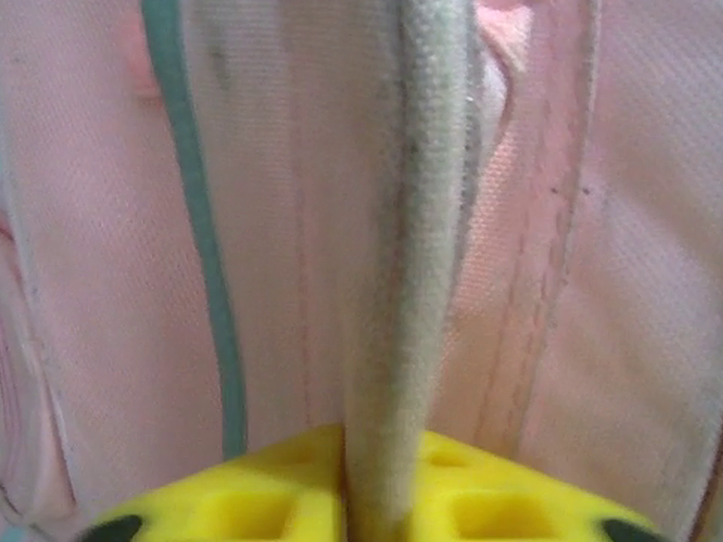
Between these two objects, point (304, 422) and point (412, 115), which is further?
point (304, 422)

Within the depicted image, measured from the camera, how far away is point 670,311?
0.094m

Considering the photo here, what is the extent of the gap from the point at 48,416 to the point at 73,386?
0.030m

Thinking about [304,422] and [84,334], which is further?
[84,334]

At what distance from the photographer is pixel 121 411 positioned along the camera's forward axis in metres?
0.163

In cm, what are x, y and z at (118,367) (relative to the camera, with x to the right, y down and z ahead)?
(-6.5, 2.5, 15.7)

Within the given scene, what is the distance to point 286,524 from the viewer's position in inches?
2.63

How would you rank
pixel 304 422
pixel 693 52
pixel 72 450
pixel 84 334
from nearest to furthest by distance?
1. pixel 693 52
2. pixel 304 422
3. pixel 84 334
4. pixel 72 450

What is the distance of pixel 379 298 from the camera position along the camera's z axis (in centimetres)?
6.5

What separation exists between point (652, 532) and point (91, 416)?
155 mm

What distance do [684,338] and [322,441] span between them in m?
0.059

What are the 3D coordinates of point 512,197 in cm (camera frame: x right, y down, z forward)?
(2.6, -1.3, 10.1)

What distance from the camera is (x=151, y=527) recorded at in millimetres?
64

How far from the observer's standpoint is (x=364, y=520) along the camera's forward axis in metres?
0.071

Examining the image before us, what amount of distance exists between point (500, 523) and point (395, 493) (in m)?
0.014

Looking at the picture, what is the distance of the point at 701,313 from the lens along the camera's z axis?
0.092 m

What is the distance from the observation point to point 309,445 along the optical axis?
0.084m

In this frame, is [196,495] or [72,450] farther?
[72,450]

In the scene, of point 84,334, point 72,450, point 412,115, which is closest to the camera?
point 412,115

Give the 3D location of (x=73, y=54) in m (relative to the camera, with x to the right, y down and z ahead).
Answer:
(-0.065, -0.049, 0.130)

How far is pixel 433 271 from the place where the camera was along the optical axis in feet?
0.209

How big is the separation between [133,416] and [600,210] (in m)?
0.129
